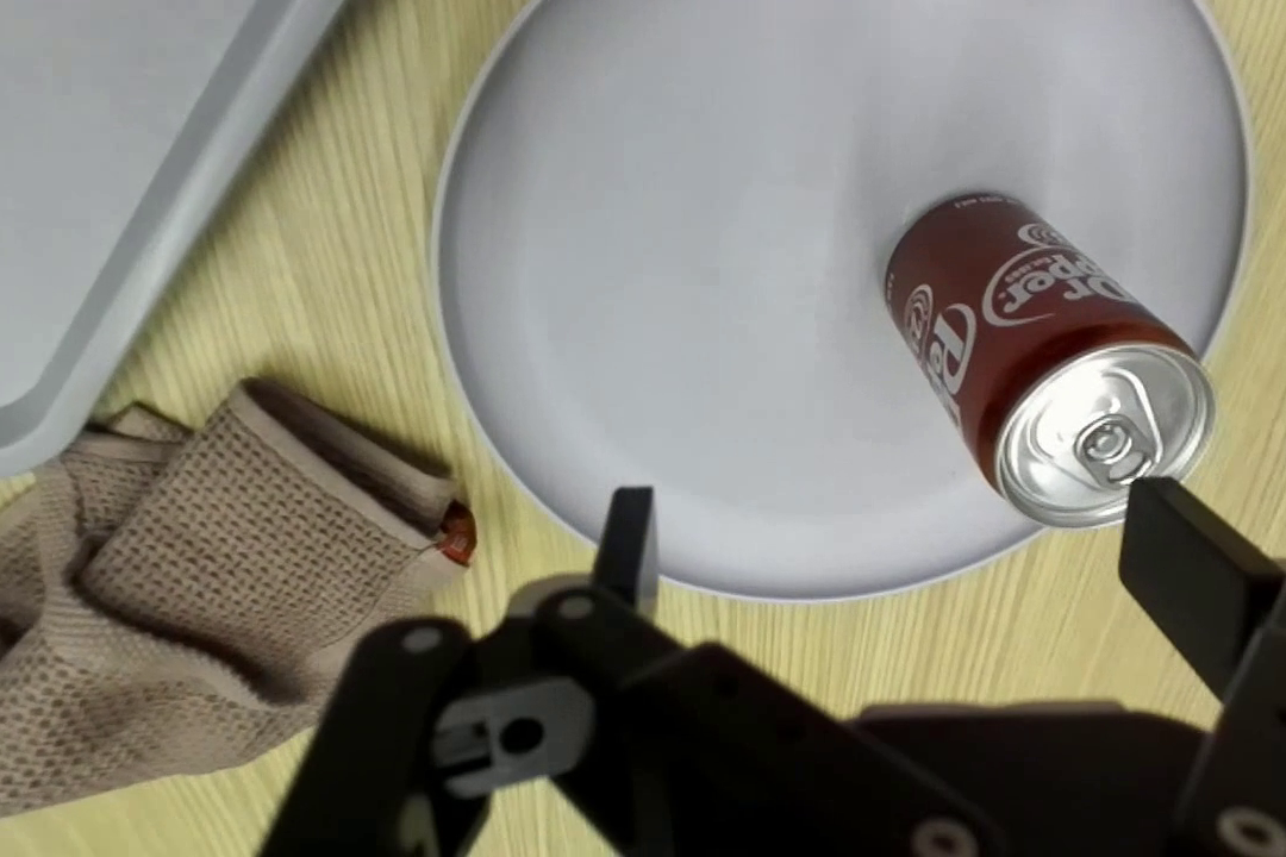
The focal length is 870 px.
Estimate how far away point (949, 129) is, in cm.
26.9
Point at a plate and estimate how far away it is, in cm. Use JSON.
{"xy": [705, 150], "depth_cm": 26.8}
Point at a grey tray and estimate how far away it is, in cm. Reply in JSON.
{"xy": [118, 91], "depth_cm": 24.9}
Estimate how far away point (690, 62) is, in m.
0.254
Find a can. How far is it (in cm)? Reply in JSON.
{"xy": [1071, 385], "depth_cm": 20.1}
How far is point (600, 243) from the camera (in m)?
0.282
